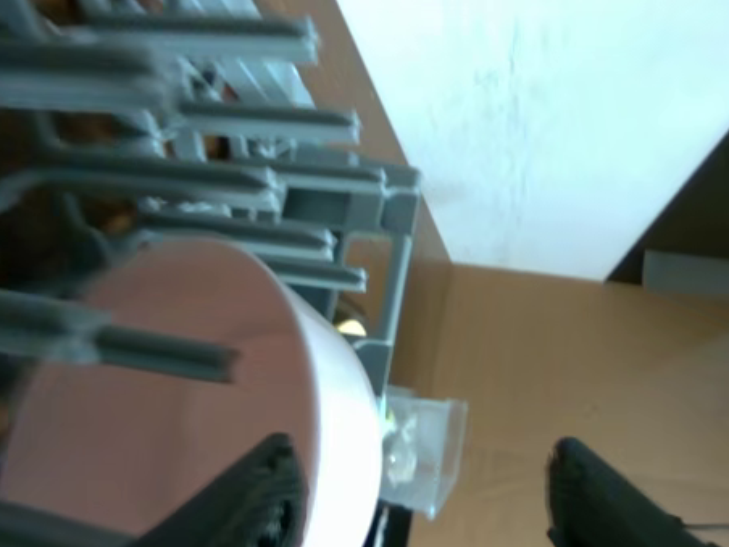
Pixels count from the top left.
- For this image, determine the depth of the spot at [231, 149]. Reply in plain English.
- The spot at [231, 149] lies at roughly 11.7 inches from the camera.
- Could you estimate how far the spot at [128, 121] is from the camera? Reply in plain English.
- Seen from the camera, the spot at [128, 121] lies at a depth of 8.4 inches.
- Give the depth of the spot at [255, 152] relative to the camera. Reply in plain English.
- Relative to the camera, the spot at [255, 152] sits at a depth of 12.0 inches.
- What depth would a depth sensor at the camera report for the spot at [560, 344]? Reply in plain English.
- The spot at [560, 344] has a depth from the camera of 45.2 inches.
